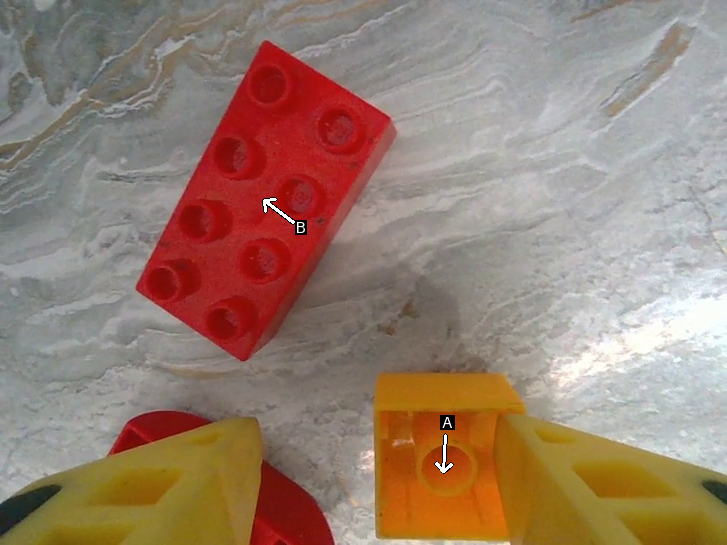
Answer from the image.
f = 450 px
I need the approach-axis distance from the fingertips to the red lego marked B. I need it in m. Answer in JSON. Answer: {"estimate_m": 0.024}
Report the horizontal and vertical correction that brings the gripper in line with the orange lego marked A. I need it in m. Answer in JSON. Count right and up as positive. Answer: {"right_m": 0.014, "up_m": -0.006}
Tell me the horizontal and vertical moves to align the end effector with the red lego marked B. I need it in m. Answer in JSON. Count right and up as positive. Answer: {"right_m": -0.024, "up_m": 0.044}
